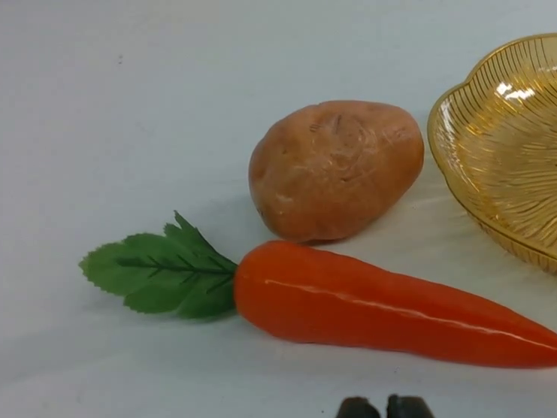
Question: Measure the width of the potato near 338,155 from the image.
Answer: Somewhere near 8.7cm.

